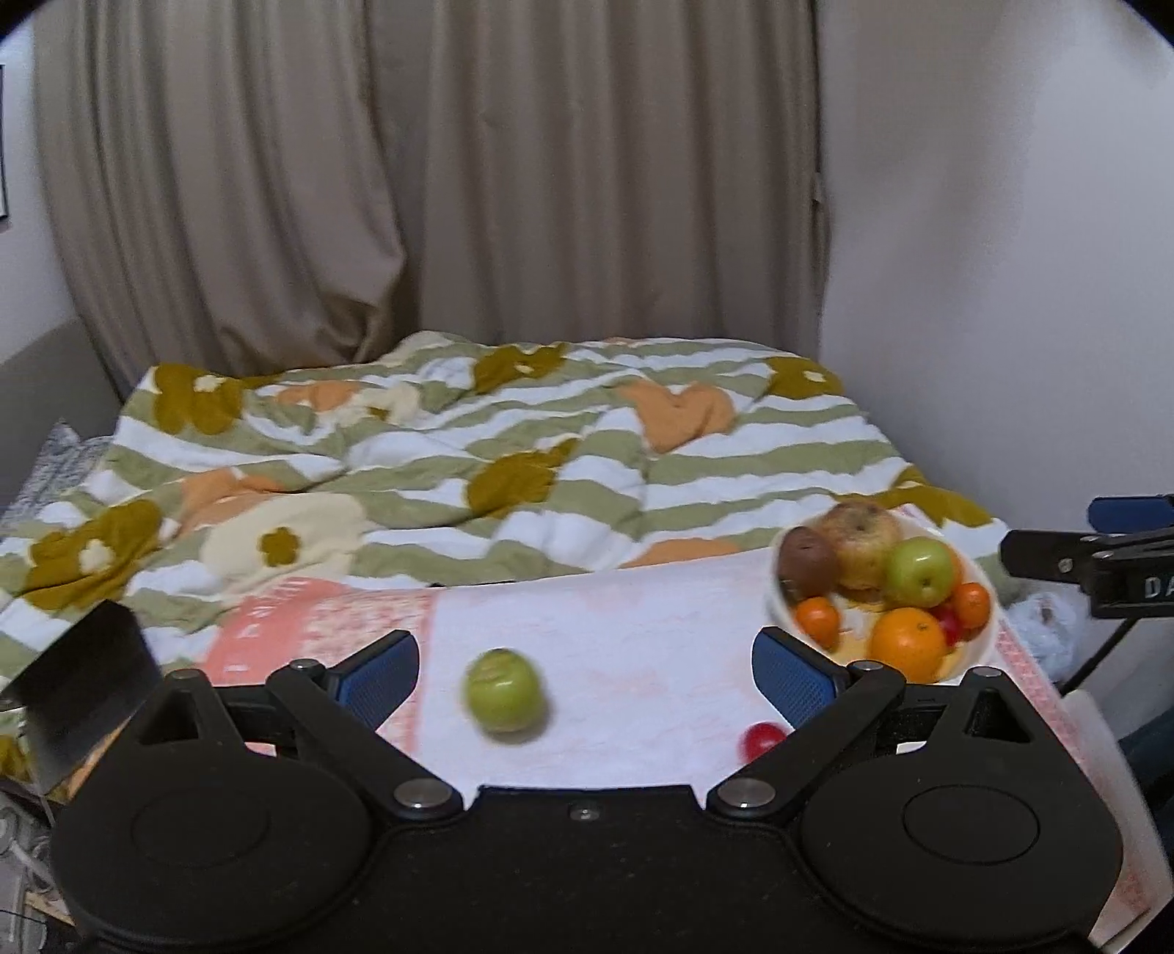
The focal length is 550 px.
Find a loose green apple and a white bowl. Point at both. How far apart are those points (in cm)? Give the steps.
Loose green apple: pixel (505, 690), depth: about 30.9 cm
White bowl: pixel (976, 643), depth: about 33.0 cm
Difference across the image: about 34.4 cm
Depth difference = 33.0 - 30.9 = 2.1 cm
Total distance = sqrt(difference across the image^2 + depth difference^2) = sqrt(34.4^2 + 2.1^2) = 34.5 cm
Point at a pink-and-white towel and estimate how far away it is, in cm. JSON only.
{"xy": [632, 624], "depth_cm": 40.0}
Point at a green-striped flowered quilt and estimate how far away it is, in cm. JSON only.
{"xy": [456, 456], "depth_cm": 90.0}
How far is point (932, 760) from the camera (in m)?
0.060
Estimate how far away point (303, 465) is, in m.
0.899
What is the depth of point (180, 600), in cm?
65.8
